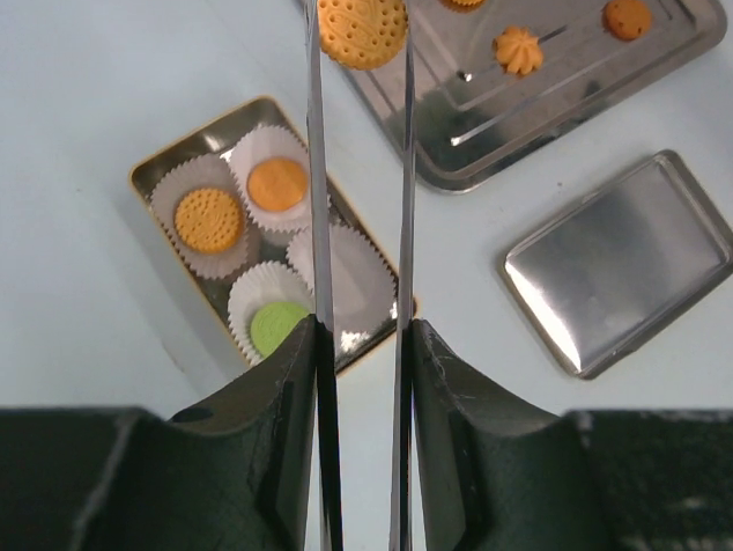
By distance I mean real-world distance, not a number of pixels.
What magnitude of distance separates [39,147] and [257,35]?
0.626 ft

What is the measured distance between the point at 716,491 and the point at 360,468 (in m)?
0.32

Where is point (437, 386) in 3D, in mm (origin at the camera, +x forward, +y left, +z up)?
(93, -15, -23)

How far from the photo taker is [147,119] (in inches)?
13.95

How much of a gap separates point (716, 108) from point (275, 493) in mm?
512

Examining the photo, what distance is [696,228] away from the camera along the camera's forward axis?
0.39 m

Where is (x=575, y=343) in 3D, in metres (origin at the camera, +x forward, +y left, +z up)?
(0.355, -0.166, -0.054)

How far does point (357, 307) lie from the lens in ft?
1.06

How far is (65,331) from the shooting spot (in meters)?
0.32

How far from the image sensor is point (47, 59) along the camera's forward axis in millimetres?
355

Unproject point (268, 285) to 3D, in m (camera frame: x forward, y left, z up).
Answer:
(0.325, 0.070, -0.007)

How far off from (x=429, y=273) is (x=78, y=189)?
0.27 meters

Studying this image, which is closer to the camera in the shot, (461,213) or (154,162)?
(154,162)

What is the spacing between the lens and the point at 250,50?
37.4 cm

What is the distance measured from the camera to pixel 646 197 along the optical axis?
38.5 cm

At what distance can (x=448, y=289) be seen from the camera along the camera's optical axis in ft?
1.16

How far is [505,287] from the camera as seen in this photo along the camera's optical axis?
0.36 m

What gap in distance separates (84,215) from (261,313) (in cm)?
15.4

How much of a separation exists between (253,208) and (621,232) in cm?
30.1

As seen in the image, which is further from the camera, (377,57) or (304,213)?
(304,213)

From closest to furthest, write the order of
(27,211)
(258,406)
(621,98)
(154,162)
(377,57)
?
(258,406)
(377,57)
(154,162)
(27,211)
(621,98)

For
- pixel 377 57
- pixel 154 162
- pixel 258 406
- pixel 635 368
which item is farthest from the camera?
pixel 635 368

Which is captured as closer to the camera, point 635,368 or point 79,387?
point 79,387
